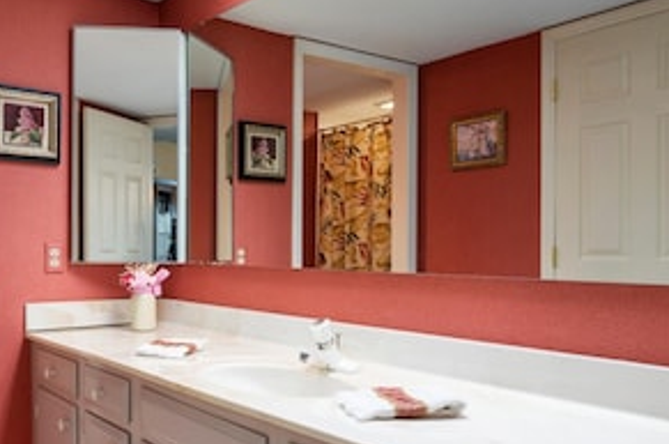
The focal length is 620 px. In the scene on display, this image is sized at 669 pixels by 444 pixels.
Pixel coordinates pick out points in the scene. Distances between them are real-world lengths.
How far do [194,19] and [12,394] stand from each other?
1.79m

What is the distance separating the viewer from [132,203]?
106 inches

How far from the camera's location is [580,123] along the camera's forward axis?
1.45m

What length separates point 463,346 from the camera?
171 cm

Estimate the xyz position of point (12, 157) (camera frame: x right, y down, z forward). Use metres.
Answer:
(-1.35, -0.27, 2.43)

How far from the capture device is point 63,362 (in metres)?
2.19

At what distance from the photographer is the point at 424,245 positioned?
1771 millimetres

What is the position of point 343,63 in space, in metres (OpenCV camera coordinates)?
(0.01, -0.48, 1.92)

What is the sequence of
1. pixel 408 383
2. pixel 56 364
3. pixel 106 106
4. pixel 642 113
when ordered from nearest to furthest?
pixel 642 113
pixel 408 383
pixel 56 364
pixel 106 106

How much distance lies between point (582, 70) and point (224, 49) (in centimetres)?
147

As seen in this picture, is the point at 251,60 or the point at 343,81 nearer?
the point at 343,81

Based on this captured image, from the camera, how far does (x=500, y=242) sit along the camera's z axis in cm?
161

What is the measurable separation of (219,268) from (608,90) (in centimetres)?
172

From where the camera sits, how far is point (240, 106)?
235 cm

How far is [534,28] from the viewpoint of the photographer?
60.4 inches

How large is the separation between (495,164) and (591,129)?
0.24 metres

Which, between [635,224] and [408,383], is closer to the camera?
[635,224]

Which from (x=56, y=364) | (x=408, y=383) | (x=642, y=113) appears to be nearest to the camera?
(x=642, y=113)

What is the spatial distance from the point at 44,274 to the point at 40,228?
202 millimetres

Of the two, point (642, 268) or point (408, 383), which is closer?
point (642, 268)

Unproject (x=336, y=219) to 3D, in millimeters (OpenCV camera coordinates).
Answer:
(-7, -5, 1970)

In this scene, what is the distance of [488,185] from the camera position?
1.62 metres

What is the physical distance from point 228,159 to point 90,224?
75 cm
